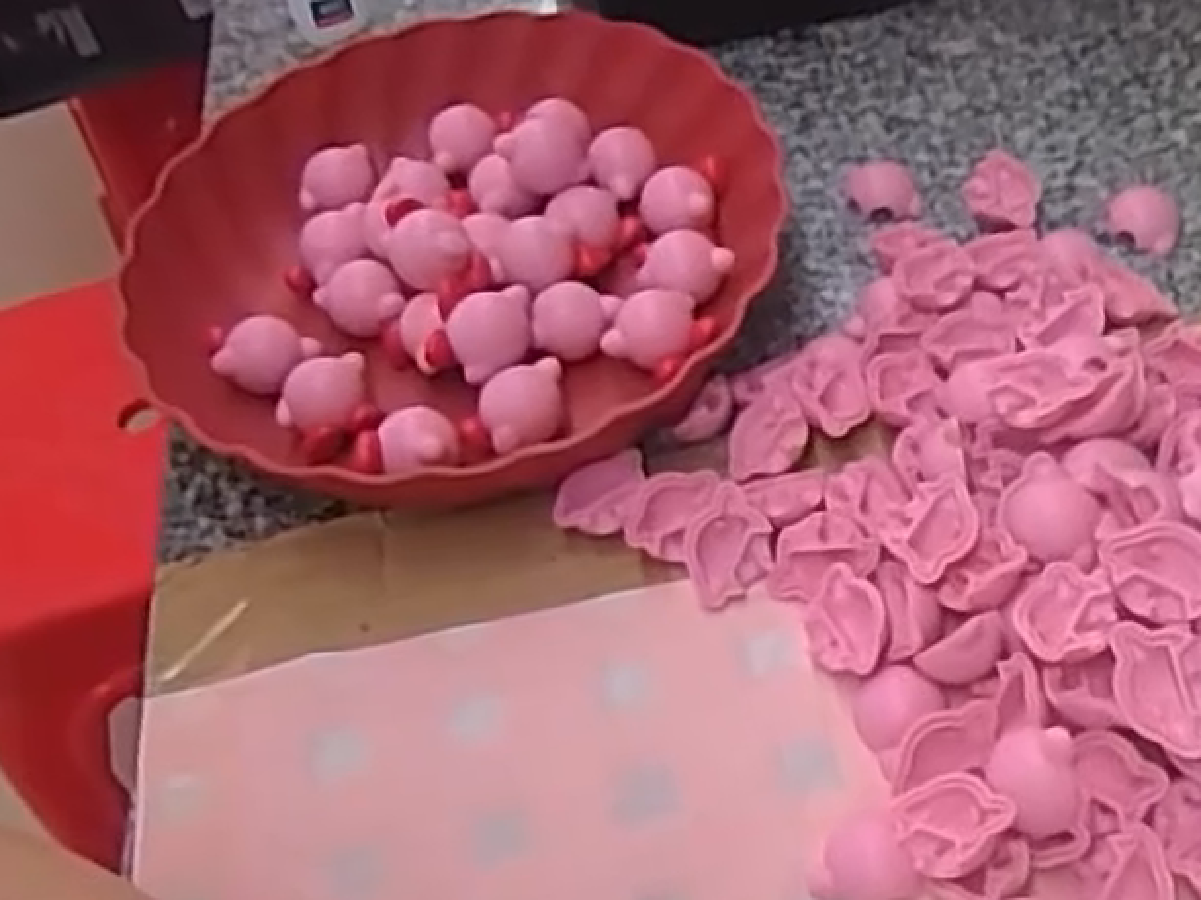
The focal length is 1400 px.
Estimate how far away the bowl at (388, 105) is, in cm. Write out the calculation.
Edges: (121, 262), (775, 258)
Real span ≈ 25.0 cm
Span in the image = √((775 − 121)² + (262 − 258)²) = 654 px
Depth = focal length × real span / span in the image = 1400 × 25.0 / 654 = 53.5 cm
